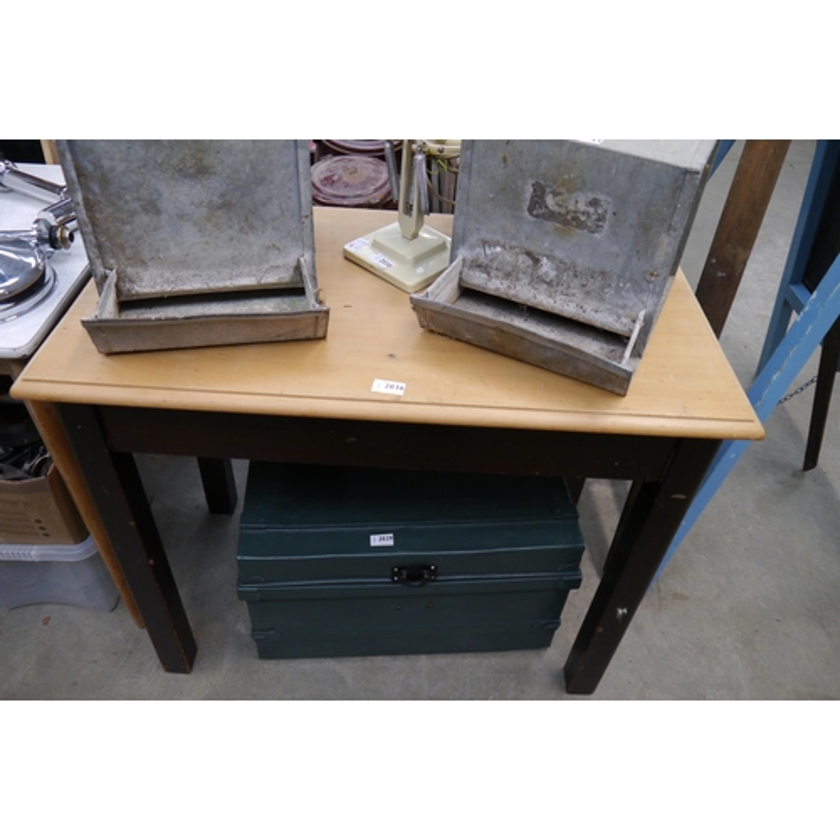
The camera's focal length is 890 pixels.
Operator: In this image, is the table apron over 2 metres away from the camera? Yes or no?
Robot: No
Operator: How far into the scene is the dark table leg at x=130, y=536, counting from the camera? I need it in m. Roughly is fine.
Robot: 1.4
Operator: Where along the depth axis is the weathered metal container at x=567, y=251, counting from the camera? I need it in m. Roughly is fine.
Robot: 1.3
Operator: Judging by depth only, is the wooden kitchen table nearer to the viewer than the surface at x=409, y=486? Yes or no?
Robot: Yes
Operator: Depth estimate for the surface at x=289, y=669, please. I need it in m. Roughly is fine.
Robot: 1.7
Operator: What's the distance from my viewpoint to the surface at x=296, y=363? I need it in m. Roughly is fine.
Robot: 1.3
